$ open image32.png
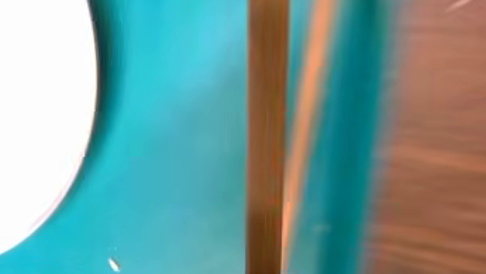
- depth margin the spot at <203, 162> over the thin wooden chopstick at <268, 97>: 115 mm
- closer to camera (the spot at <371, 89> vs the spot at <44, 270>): the spot at <371, 89>
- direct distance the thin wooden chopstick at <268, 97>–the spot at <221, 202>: 124 mm
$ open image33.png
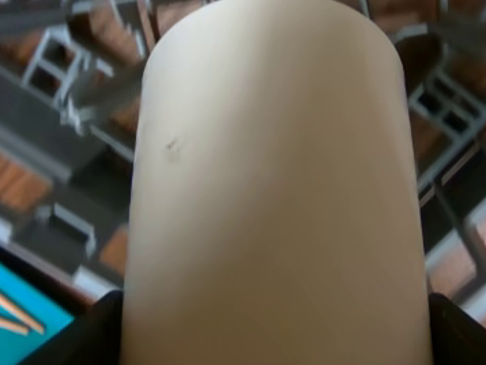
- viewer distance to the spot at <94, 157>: 243 mm
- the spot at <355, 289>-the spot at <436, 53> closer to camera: the spot at <355, 289>
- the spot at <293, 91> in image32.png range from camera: 184 mm
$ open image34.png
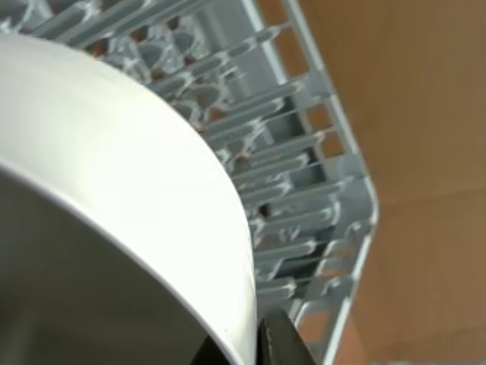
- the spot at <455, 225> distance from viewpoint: 511 mm
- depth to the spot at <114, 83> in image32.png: 196 mm
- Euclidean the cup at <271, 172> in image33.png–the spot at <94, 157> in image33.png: 190 mm
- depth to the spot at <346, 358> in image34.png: 594 mm
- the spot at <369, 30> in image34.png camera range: 484 mm
